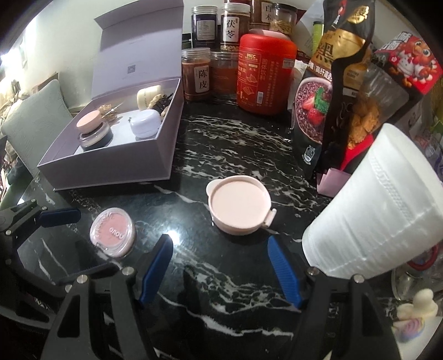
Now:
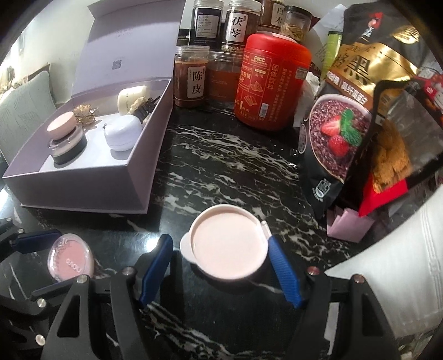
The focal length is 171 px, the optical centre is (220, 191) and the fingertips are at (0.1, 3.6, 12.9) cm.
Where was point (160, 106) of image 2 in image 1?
[174, 101]
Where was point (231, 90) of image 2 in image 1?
[232, 83]
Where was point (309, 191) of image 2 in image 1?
[299, 158]
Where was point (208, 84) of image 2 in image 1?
[212, 80]
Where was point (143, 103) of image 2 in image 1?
[159, 99]
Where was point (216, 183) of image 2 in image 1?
[223, 155]
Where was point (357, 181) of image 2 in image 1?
[340, 146]
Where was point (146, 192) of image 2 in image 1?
[168, 164]
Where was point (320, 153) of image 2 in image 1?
[303, 125]
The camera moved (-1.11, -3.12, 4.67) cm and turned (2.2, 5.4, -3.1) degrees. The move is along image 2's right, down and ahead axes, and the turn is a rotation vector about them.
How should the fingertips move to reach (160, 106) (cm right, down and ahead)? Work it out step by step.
Same point in image 1: (174, 101)
Lens distortion: too large to triangulate
Estimated depth ~ 17.8 cm
Right of the camera ~ -7.2 cm
Down from the camera ~ -10.2 cm
Offset = (right, down, depth) - fingertips = (-7.2, -10.2, 17.8) - (0.1, 3.6, 12.9) = (-7.3, -13.8, 4.9) cm
Would closing now pinch that exact spot? no
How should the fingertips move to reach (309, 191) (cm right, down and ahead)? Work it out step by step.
Same point in image 1: (299, 158)
Lens distortion: significant, but it mostly cancels in the depth
With the camera's turn undone = (299, 158) rotated by (-2.2, -5.4, 3.1) degrees = (281, 170)
Shift in x = 281 - 309 = -28 px
Pixels from centre = 281 - 220 = 61 px
Depth = (focal length * move right - pixels from centre * move ahead) / shift = (171 * (-1.11) - 61 * 4.67) / (-28) = (-189.81 - 284.87) / (-28) = -474.68 / (-28) = 17.0 cm
Right of the camera ~ 9.8 cm
Down from the camera ~ 0.0 cm
Offset = (right, down, depth) - fingertips = (9.8, 0.0, 17.0) - (0.1, 3.6, 12.9) = (9.7, -3.6, 4.1) cm
Would closing now pinch that exact spot? no
